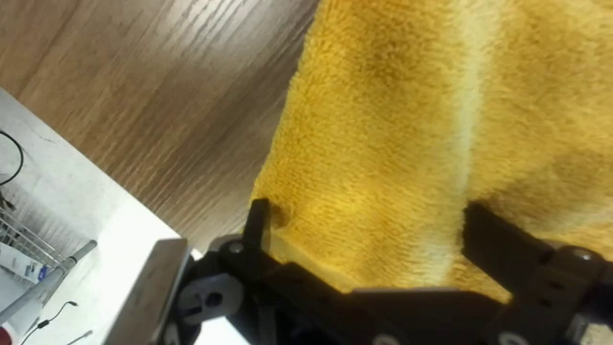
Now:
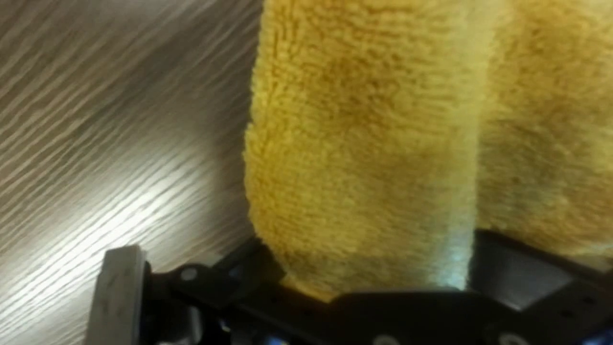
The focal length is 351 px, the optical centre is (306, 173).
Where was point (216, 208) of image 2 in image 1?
out of view
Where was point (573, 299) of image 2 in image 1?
on the gripper
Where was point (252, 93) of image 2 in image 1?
moved
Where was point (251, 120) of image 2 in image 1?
moved
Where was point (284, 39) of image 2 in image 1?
moved
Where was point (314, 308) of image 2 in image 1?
on the gripper
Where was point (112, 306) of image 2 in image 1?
on the gripper
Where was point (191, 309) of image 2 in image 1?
on the gripper
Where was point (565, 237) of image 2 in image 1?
out of view
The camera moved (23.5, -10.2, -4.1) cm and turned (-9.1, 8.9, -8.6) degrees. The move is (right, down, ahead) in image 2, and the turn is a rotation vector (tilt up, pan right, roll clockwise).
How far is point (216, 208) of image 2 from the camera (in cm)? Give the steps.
Match in image 1: out of view, so can't triangulate
Depth by eye ≈ 14.0 cm
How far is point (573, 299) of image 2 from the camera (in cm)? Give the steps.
Match in image 1: it moves with the camera, so can't triangulate
Depth by eye ≈ 8.1 cm
